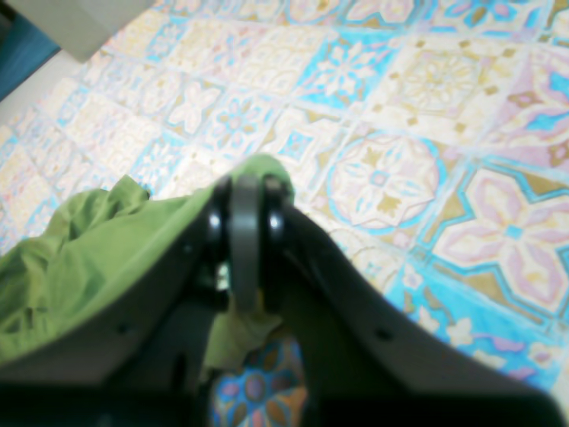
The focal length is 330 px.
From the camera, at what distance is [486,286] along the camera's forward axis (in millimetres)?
203

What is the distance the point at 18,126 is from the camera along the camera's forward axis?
672mm

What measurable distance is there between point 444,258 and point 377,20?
9.33 inches

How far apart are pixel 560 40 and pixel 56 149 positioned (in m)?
0.664

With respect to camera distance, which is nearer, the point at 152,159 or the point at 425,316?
the point at 425,316

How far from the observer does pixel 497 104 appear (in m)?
0.242

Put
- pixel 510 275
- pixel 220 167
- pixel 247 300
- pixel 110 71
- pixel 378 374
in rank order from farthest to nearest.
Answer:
pixel 110 71 > pixel 220 167 > pixel 510 275 > pixel 247 300 > pixel 378 374

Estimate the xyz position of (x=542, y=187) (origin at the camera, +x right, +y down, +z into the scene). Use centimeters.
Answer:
(15.4, -1.6, 21.1)

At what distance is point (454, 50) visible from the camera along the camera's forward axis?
0.898 feet

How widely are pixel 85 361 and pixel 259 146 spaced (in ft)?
0.955

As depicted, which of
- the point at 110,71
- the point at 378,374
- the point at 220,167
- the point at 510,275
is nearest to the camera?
the point at 378,374

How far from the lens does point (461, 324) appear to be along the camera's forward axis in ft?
0.658

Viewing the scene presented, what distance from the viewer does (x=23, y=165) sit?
57.9cm

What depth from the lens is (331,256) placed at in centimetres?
8.1

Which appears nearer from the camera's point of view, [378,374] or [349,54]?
[378,374]

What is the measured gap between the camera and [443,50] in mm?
278

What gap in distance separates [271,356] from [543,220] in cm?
19.3

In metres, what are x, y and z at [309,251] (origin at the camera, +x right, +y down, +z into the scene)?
(0.006, 0.009, 0.081)

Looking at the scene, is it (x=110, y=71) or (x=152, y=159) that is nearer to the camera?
(x=152, y=159)

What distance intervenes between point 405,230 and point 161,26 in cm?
52.5

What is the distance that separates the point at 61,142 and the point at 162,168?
30.4cm

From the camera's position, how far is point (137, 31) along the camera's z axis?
56.4 centimetres

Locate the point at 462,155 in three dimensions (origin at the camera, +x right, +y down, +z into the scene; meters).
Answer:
(0.122, -0.040, 0.238)
